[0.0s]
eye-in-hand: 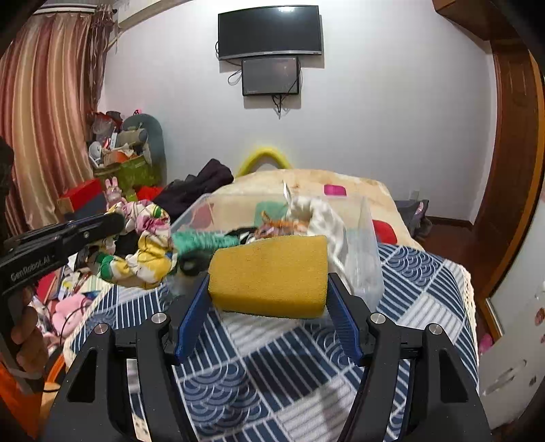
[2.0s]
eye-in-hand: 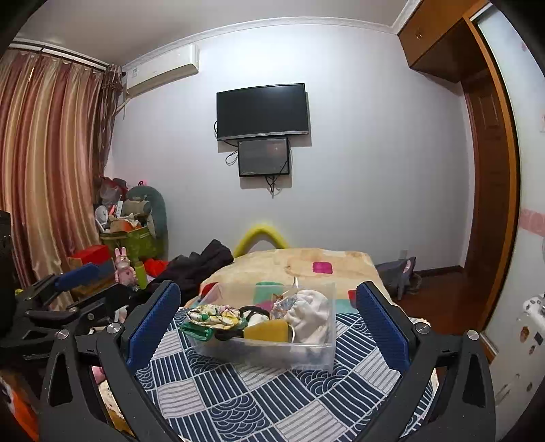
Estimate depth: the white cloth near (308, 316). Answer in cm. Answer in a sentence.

From the viewpoint of this photo, the white cloth near (308, 316) is 30 centimetres away.

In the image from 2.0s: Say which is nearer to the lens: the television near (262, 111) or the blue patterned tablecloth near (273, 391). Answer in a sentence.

For the television near (262, 111) versus the blue patterned tablecloth near (273, 391), closer to the camera is the blue patterned tablecloth.

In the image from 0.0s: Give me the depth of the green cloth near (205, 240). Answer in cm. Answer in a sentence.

The green cloth near (205, 240) sits 23 centimetres from the camera.

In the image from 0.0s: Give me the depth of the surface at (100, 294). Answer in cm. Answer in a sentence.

The surface at (100, 294) sits 26 centimetres from the camera.

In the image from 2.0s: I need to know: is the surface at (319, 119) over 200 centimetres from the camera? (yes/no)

no

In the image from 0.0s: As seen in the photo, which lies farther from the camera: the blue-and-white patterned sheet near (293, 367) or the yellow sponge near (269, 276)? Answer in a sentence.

For the blue-and-white patterned sheet near (293, 367) versus the yellow sponge near (269, 276), the deeper object is the blue-and-white patterned sheet.

